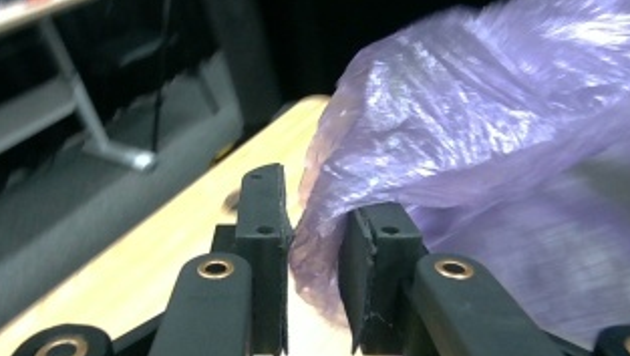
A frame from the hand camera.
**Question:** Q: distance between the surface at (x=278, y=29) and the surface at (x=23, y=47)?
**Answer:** Roughly 1.06 metres.

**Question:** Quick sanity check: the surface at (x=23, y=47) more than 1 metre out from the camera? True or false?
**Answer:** True.

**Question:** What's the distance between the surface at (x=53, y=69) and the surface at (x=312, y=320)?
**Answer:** Roughly 1.95 metres.

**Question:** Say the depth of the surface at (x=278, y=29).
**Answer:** Estimated at 1.57 metres.

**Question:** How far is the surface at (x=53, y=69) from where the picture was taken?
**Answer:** I'd say 1.82 metres.

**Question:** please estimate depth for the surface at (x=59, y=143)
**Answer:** Roughly 1.99 metres from the viewpoint.

